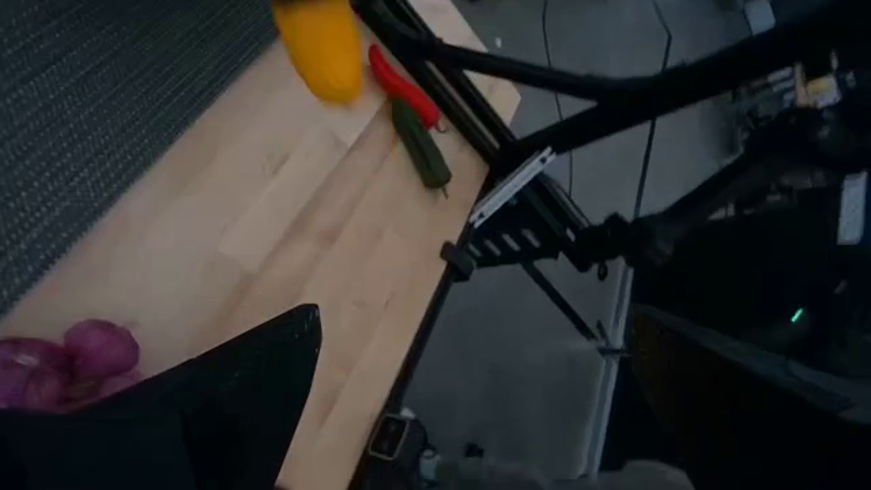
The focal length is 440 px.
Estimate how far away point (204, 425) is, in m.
0.061
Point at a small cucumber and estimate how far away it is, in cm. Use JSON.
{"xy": [422, 147], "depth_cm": 57.1}
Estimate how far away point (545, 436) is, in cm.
204.0
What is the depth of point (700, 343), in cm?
8.2
